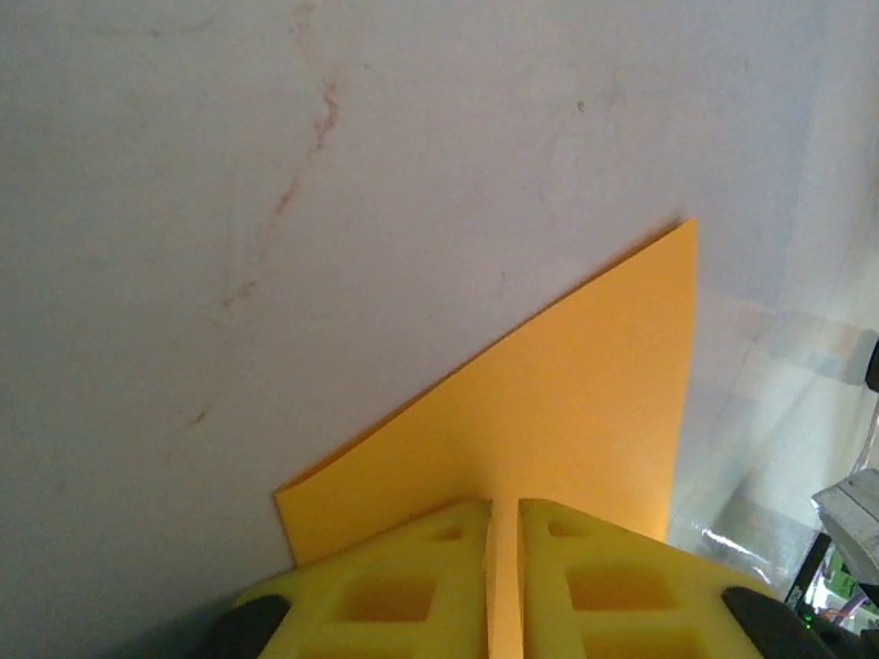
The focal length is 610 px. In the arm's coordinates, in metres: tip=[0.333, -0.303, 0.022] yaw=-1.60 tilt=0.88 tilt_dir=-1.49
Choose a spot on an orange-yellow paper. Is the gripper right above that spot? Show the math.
Orange-yellow paper: pixel (565, 411)
Going straight down, the gripper lands at: (479, 515)
Offset right in the picture ≈ 0.023 m
Offset up in the picture ≈ 0.009 m
Picture right, in the arm's axes = (cos(yaw), sin(yaw)) = (cos(-1.60), sin(-1.60)) = (-0.029, -1.000)
Picture up, in the arm's axes = (-sin(yaw), cos(yaw)) = (1.000, -0.029)
Move = offset right × picture right + offset up × picture up = 0.023 × (-0.029, -1.000) + 0.009 × (1.000, -0.029) = (0.008, -0.023) m
Target = tip + move = (0.333, -0.303) + (0.008, -0.023) = (0.341, -0.326) m
Length of the move = √(0.008² + (-0.023)²) = 0.024 m
Lined up (within 0.02 m)? 0.024 ≥ 0.02, so no
